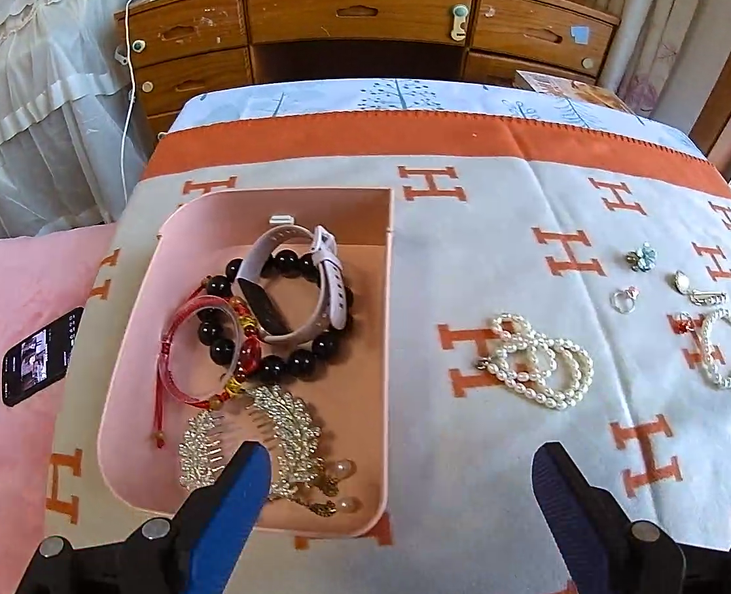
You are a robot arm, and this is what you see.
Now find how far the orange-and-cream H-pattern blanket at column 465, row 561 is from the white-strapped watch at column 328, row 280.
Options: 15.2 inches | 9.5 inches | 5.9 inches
5.9 inches

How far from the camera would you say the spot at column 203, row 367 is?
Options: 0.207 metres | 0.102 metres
0.207 metres

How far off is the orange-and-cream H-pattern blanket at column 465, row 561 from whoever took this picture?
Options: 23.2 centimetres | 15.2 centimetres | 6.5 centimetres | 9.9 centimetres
15.2 centimetres

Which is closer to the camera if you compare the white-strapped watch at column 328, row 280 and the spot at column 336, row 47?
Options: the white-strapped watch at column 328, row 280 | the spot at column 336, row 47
the white-strapped watch at column 328, row 280

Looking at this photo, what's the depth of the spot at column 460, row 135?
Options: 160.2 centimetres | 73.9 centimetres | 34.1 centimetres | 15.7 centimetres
34.1 centimetres

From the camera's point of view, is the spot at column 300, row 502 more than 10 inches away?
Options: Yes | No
No

